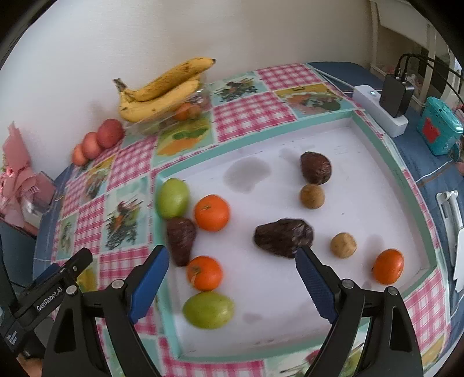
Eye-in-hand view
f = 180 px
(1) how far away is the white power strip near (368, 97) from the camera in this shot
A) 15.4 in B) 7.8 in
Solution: B) 7.8 in
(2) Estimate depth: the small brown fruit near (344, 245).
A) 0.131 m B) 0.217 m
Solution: A) 0.131 m
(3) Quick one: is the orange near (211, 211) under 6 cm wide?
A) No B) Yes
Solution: B) Yes
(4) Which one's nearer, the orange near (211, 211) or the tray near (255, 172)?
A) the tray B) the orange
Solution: B) the orange
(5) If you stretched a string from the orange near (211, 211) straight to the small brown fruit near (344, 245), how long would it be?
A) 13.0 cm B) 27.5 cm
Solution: A) 13.0 cm
